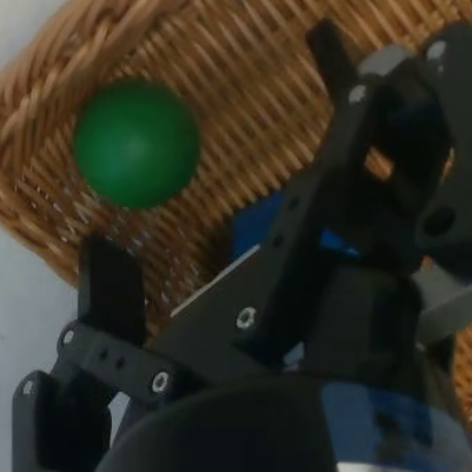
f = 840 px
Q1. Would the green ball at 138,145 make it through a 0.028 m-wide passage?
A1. No.

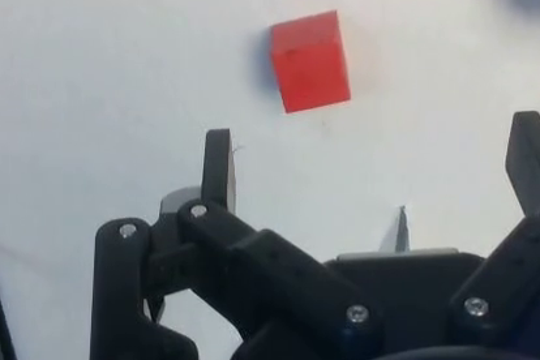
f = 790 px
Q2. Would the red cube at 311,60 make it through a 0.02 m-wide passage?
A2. No.

